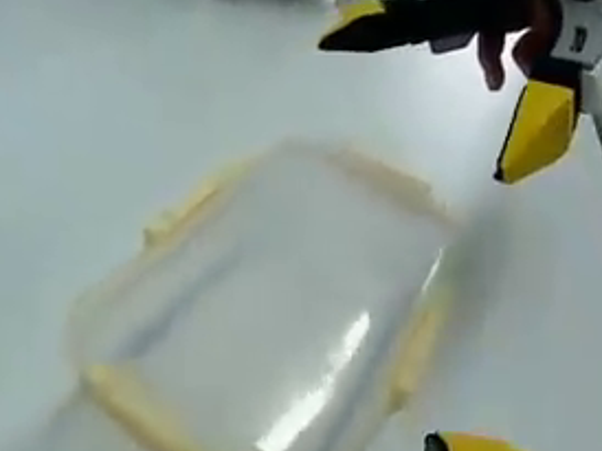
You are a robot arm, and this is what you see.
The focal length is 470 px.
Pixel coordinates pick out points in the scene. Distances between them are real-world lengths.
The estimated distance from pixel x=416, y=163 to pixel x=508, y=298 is 14.7 centimeters.
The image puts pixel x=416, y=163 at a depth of 40.0 centimeters.
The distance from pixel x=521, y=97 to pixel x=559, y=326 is 20.1 centimeters.
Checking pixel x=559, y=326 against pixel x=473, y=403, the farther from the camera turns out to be pixel x=559, y=326.
